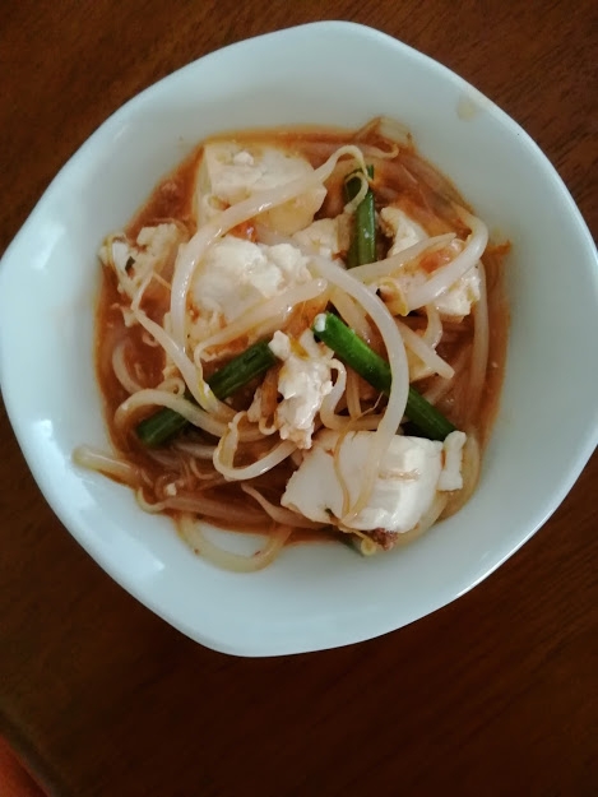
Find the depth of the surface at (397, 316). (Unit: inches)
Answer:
11.1 inches
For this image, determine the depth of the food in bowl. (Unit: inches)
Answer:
10.8 inches
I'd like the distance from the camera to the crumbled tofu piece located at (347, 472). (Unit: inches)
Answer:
10.8 inches
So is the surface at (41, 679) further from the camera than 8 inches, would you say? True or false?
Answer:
true
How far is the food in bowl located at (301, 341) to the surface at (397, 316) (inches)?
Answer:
1.0 inches
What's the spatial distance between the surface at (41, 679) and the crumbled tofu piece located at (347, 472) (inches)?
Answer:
4.2 inches
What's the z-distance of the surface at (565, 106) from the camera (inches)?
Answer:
11.7 inches
